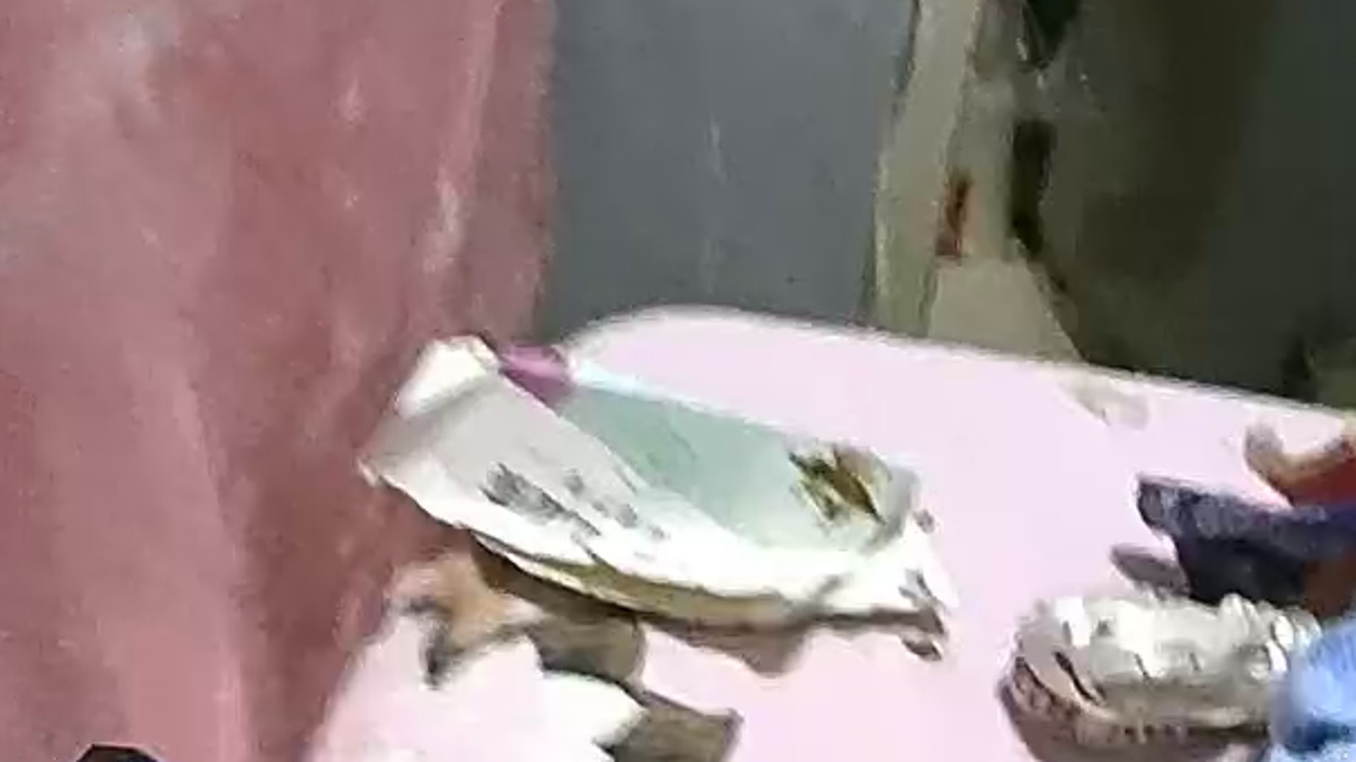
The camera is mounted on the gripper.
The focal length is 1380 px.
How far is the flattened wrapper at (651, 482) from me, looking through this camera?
That's 10.9 inches.

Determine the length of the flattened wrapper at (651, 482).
I'd guess 4.8 inches.

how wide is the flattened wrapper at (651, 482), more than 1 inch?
Yes.

